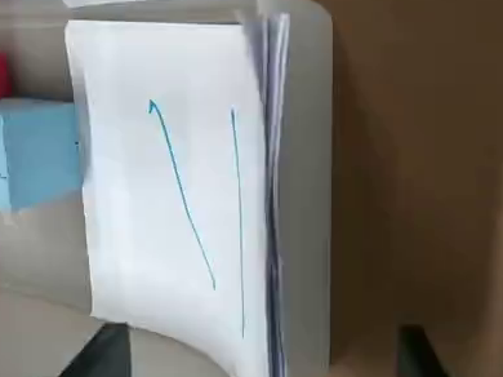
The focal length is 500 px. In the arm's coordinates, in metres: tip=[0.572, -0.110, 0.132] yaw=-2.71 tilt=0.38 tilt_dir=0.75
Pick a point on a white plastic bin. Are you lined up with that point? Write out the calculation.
White plastic bin: pixel (303, 181)
Going straight down, the gripper lands at: (367, 210)
Gap right in the picture ≈ -0.017 m
Gap up in the picture ≈ 0.029 m
Picture right, in the arm's axes = (cos(yaw), sin(yaw)) = (cos(-2.71), sin(-2.71)) = (-0.908, -0.418)
Picture up, in the arm's axes = (-sin(yaw), cos(yaw)) = (0.418, -0.908)
Move = gap right × picture right + gap up × picture up = -0.017 × (-0.908, -0.418) + 0.029 × (0.418, -0.908) = (0.028, -0.019) m
Goal = tip + move = (0.572, -0.110) + (0.028, -0.019) = (0.600, -0.129) m
Distance to move = √(0.028² + (-0.019)²) = 0.034 m
Lined up (within 0.02 m)? 0.034 ≥ 0.02, so no
